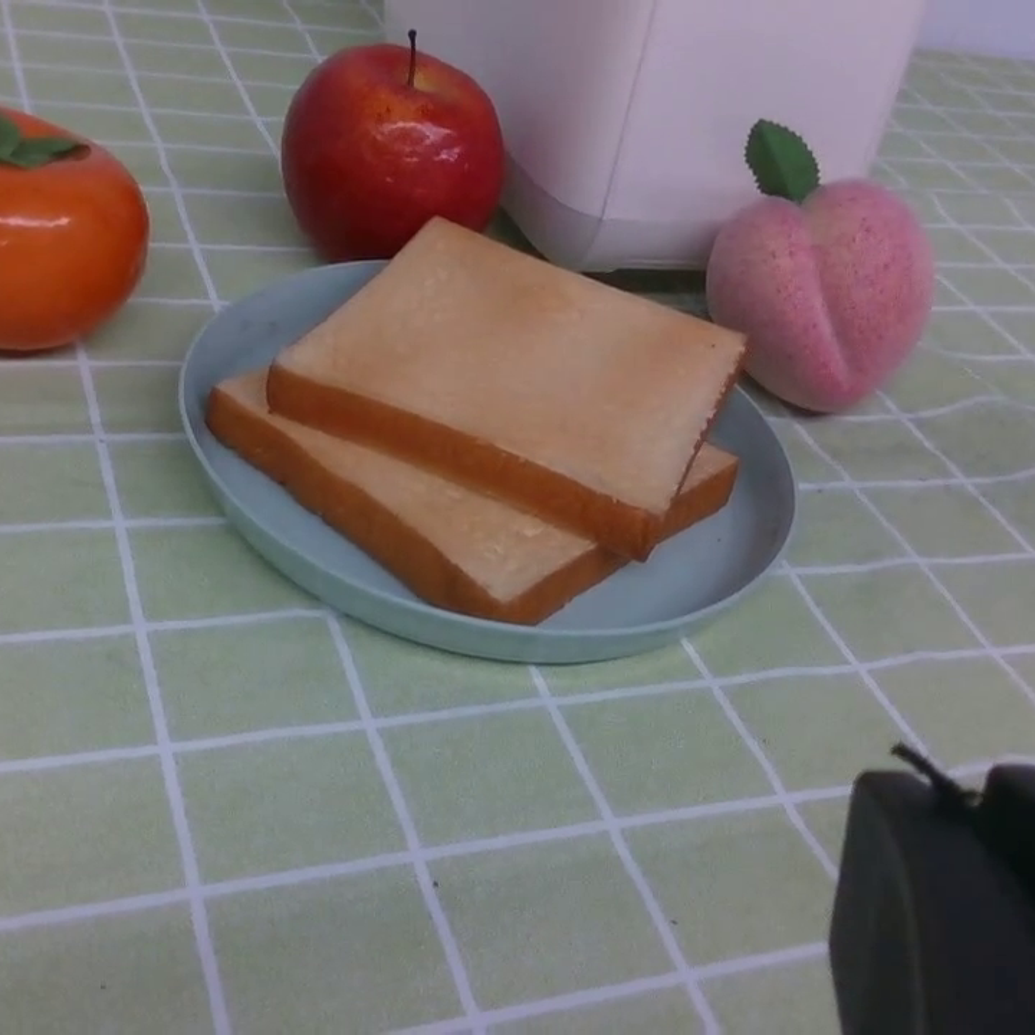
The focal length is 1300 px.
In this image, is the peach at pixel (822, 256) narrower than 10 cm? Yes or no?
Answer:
yes
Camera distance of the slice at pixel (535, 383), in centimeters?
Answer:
36.8
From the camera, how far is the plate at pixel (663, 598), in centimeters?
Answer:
35.9
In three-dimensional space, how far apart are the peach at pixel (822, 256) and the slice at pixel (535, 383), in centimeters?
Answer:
12.3
